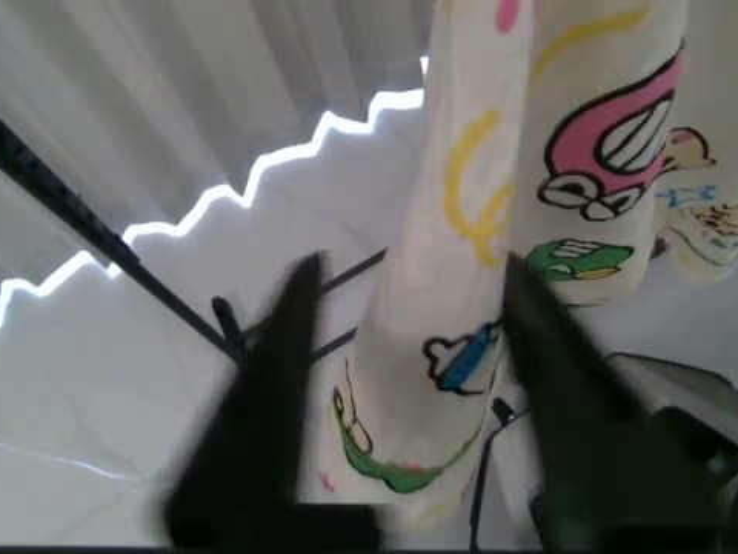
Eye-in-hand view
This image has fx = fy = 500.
what depth is point (357, 268) at
Tell me briefly. -> Around 1.2 m.
what depth is point (382, 180) at
Tell me briefly. -> Depth: 1.3 m.
What is the depth value of point (26, 483)? Tell me briefly. -> Roughly 1.1 m.
Compute the depth of point (76, 354) in camera coordinates. Answer in a sentence. -> I'd say 1.2 m.
